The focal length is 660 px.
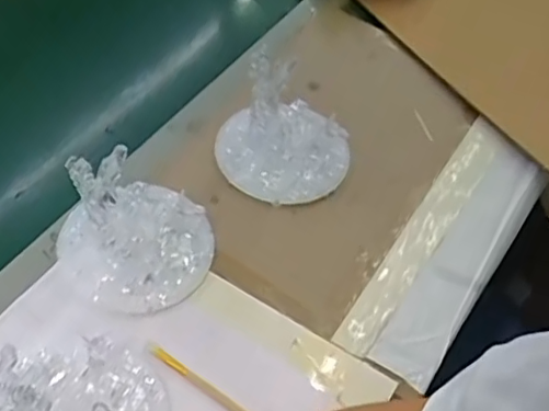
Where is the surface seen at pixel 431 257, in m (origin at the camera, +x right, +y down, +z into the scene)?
(0.143, 0.047, 0.604)

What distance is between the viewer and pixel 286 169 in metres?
0.62

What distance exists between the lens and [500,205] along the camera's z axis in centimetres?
62.2

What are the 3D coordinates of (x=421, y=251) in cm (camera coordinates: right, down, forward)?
(13.4, 4.2, 60.6)

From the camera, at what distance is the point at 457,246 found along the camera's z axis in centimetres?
61.4

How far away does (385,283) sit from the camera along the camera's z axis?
22.41 inches

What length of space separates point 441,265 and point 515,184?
0.11 meters

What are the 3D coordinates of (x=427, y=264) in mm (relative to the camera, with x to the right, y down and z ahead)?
(139, 54, 599)

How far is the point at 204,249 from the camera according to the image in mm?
571

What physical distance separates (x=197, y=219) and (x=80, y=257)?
0.10m

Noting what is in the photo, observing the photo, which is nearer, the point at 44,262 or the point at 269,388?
the point at 269,388

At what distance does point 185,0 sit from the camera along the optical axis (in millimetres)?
930

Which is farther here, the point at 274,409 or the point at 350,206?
the point at 350,206

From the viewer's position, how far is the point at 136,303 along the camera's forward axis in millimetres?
535

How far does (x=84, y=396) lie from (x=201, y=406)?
0.09 meters

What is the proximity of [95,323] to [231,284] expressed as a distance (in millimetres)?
117

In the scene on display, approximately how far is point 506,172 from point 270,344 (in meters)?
0.29

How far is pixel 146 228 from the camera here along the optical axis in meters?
0.56

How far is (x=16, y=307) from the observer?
1.745 ft

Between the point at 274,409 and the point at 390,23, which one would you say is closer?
the point at 274,409

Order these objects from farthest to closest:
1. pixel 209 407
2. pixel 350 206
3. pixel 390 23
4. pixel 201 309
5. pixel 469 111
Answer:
pixel 390 23, pixel 469 111, pixel 350 206, pixel 201 309, pixel 209 407

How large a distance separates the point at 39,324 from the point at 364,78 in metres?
0.44

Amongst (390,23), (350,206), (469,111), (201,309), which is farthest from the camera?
(390,23)
